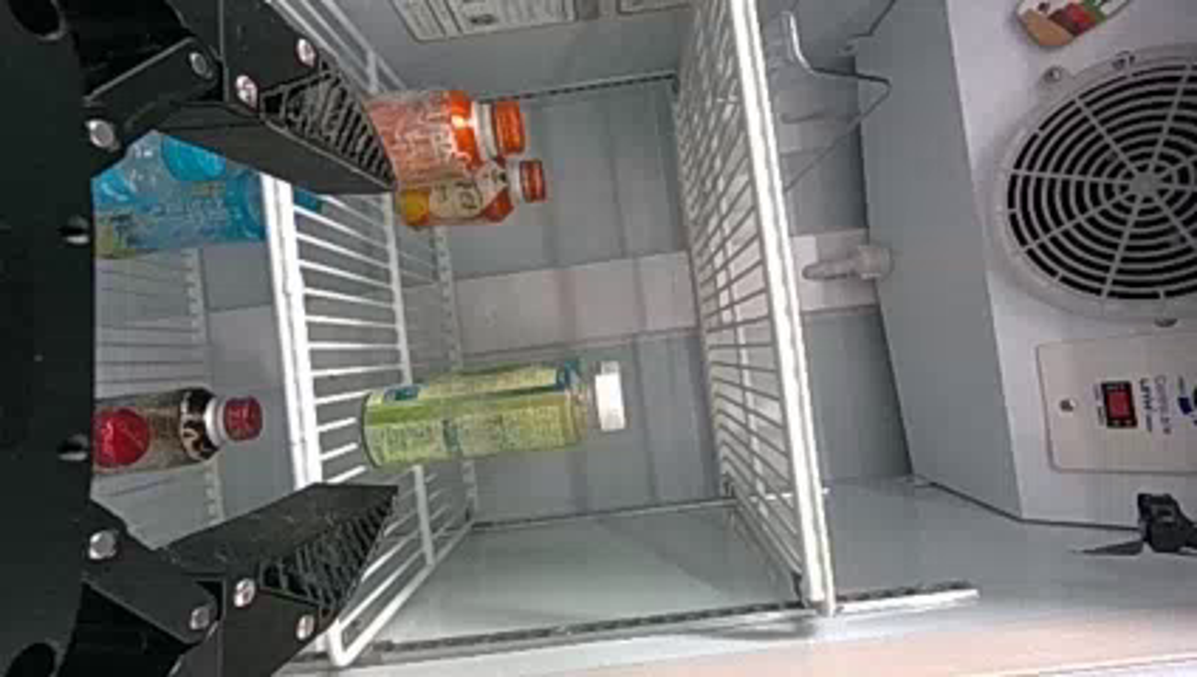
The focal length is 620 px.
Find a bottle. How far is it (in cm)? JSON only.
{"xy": [447, 133], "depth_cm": 41.7}
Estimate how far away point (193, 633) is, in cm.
10.0
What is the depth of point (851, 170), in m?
0.680
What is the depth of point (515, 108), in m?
0.436
